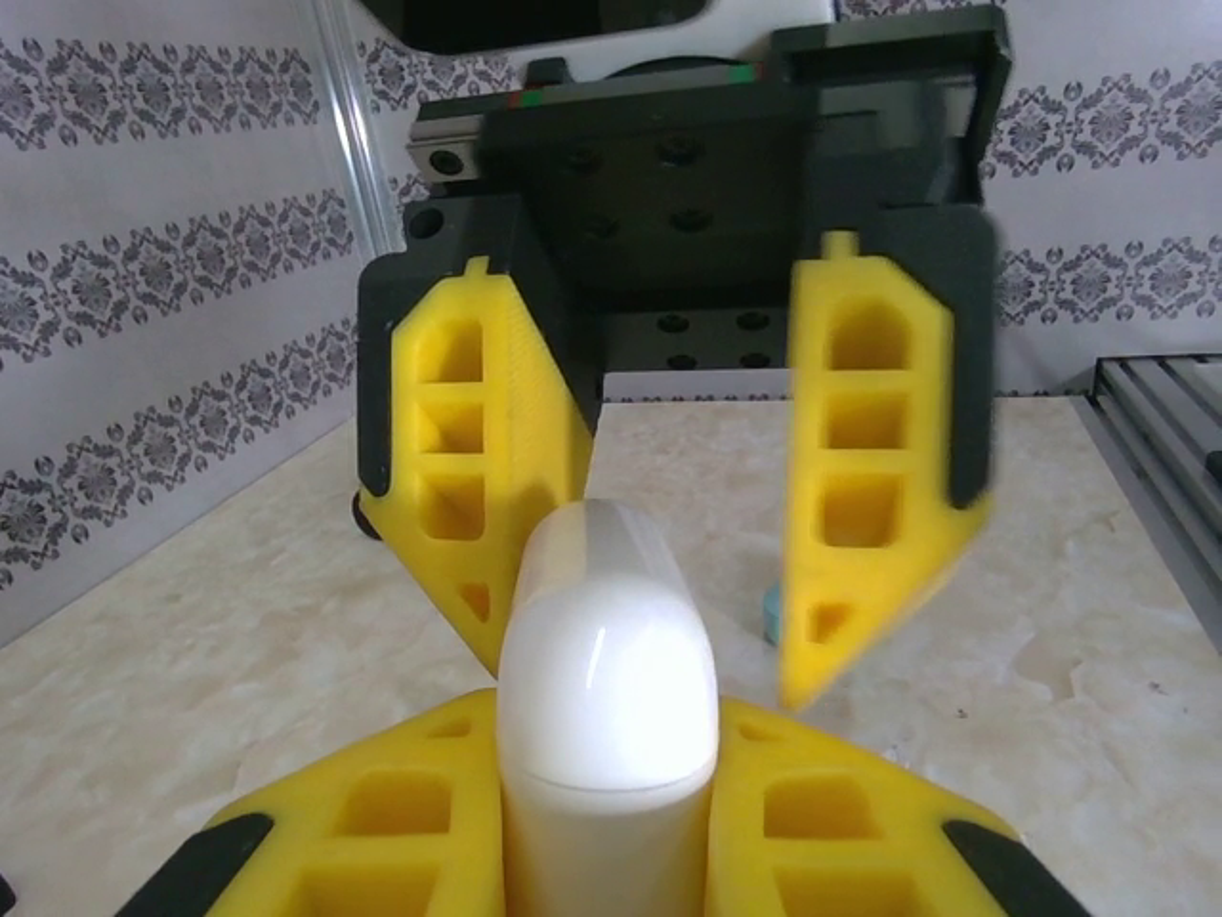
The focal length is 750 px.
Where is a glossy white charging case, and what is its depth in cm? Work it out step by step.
Position in the image: (608, 669)
Edges: (497, 707), (718, 707)
Apparent size = 718 - 497 = 221 px
True size ~ 2.0 cm
Distance = focal length * true size / apparent size = 750 * 2.0 / 221 = 6.8 cm
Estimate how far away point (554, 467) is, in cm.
13.6
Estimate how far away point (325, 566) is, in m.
0.540
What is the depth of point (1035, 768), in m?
0.303
